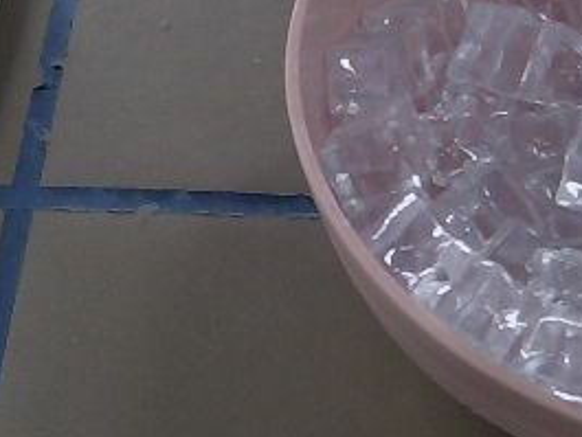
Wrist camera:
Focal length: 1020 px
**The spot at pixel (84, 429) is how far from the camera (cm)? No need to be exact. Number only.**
31

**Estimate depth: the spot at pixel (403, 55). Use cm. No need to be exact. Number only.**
30

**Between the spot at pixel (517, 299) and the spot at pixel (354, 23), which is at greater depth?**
spot at pixel (354, 23)

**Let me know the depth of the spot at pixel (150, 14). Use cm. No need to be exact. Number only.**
40

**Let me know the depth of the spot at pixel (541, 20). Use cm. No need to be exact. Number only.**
31

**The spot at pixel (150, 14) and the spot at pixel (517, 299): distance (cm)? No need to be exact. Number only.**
22

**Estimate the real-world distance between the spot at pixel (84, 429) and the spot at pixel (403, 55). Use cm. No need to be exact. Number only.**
15

